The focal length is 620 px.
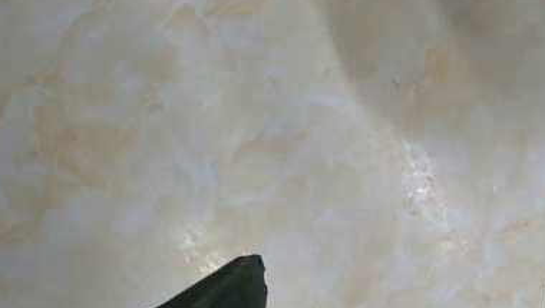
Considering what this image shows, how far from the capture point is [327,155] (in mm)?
332

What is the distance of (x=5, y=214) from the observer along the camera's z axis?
304mm

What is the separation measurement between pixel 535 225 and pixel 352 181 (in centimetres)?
12.6

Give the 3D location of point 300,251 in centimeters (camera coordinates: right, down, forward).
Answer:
(1.6, 5.2, 33.4)

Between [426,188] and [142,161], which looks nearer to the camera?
[142,161]

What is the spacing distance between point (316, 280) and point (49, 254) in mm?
129

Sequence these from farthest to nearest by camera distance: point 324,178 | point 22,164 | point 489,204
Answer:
point 489,204, point 324,178, point 22,164

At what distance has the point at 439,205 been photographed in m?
0.348

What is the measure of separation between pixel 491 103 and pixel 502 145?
26mm

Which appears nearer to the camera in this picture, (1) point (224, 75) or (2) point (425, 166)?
(1) point (224, 75)

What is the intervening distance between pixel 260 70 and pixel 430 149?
0.343 feet

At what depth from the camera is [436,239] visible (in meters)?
0.350

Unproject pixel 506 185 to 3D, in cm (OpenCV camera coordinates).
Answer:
(14.1, 1.8, 35.6)

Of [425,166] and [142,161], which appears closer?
[142,161]

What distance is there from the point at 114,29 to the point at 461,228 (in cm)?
21.2

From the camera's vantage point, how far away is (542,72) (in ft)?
1.168

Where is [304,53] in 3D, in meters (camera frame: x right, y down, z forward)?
(0.018, -0.051, 0.326)

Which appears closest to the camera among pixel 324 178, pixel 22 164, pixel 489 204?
pixel 22 164

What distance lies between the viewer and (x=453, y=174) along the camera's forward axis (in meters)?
0.349

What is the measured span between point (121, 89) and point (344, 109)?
0.110 m

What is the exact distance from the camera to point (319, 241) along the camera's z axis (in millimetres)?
335

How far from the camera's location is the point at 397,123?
33.9cm

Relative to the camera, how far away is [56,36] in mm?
303
